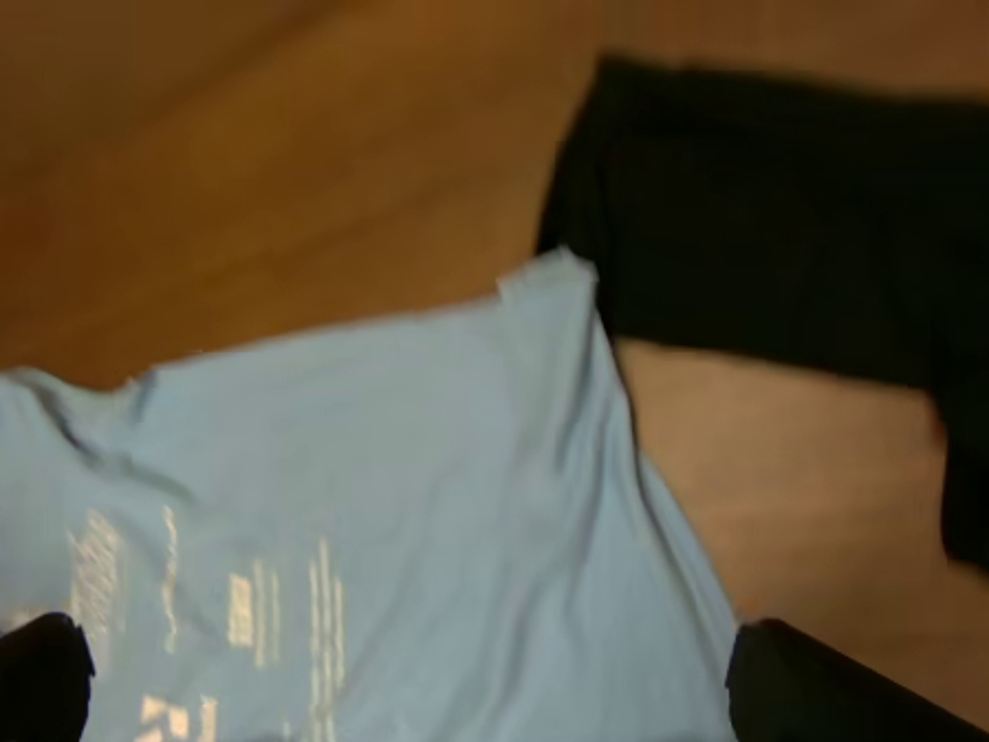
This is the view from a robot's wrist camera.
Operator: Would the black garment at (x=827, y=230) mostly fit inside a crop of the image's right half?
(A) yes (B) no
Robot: (A) yes
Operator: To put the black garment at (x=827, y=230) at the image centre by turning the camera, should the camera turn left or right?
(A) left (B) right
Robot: (B) right
